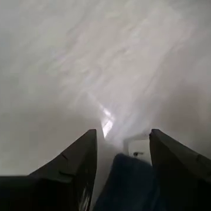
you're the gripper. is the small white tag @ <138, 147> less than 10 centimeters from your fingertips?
yes
